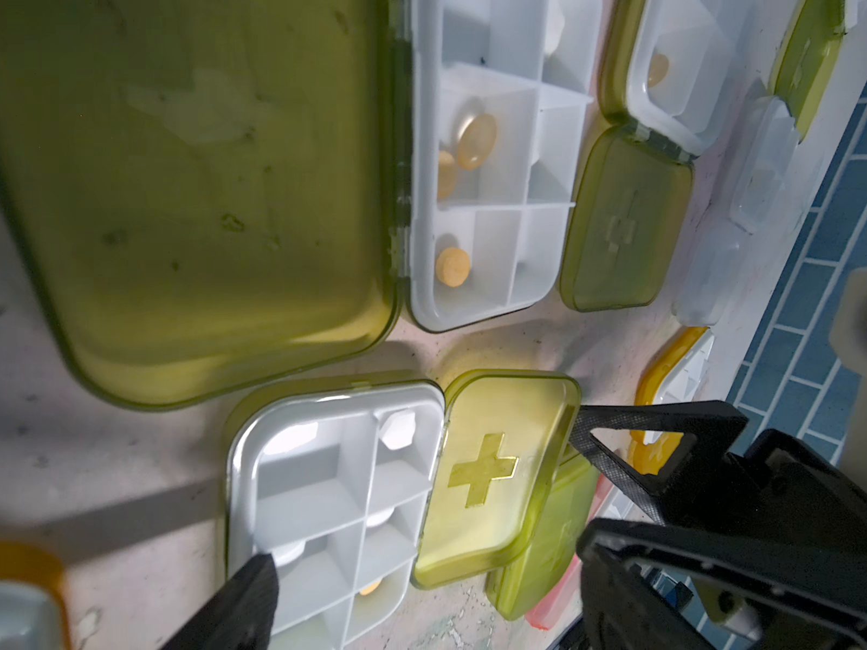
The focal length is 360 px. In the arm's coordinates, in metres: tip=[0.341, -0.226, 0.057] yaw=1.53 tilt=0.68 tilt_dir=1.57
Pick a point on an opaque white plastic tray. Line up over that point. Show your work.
Opaque white plastic tray: pixel (485, 69)
Going straight down, the gripper lands at: (377, 492)
Gap right in the picture ~ 0.033 m
Gap up in the picture ~ 0.104 m
Picture right, in the arm's axes = (cos(yaw), sin(yaw)) = (cos(1.53), sin(1.53)) = (0.041, 0.999)
Picture up, in the arm's axes = (-sin(yaw), cos(yaw)) = (-0.999, 0.041)
Move = gap right * picture right + gap up * picture up = 0.033 * (0.041, 0.999) + 0.104 * (-0.999, 0.041) = (-0.103, 0.037) m
New position = tip + move = (0.341, -0.226) + (-0.103, 0.037) = (0.238, -0.189) m
Distance to move = sqrt((-0.103)**2 + 0.037**2) = 0.109 m
Lined up to begin with (within 0.02 m)? 0.109 >= 0.02, so no
